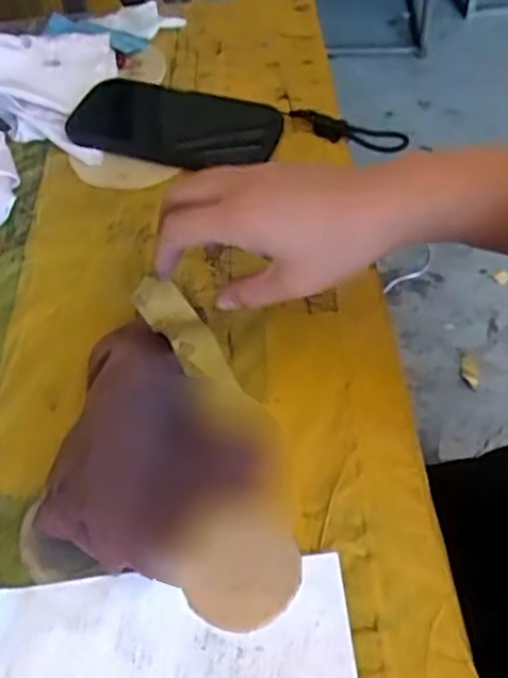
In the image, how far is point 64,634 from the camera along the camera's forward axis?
1.088 ft

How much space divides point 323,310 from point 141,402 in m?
0.136

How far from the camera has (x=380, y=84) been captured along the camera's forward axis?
1604 mm

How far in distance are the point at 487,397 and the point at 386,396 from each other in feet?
2.689

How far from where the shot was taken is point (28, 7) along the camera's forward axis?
3.682 feet

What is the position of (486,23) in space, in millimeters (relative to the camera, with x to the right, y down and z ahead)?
(575, -780, 1663)

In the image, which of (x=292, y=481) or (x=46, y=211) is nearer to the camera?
(x=292, y=481)

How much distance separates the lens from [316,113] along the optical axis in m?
0.531

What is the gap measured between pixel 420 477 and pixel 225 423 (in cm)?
11.2

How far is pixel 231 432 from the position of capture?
15.01 inches

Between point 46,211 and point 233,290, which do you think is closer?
point 233,290

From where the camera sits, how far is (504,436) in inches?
44.42

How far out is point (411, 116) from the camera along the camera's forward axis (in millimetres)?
1567

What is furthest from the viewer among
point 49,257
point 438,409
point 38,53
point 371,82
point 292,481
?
point 371,82

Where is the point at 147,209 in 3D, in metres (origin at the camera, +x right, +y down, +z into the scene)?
(-0.078, -0.095, 0.497)

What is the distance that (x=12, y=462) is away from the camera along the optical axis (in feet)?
1.291

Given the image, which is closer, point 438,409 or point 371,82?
point 438,409

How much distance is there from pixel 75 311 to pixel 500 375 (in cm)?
91.1

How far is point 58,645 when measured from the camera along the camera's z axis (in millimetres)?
328

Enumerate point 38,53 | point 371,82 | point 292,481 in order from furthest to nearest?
point 371,82 > point 38,53 > point 292,481

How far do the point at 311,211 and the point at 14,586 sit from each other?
9.59 inches

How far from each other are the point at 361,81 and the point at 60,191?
1263 mm

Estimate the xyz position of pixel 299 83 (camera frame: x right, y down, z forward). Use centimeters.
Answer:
(3.9, -21.7, 57.2)
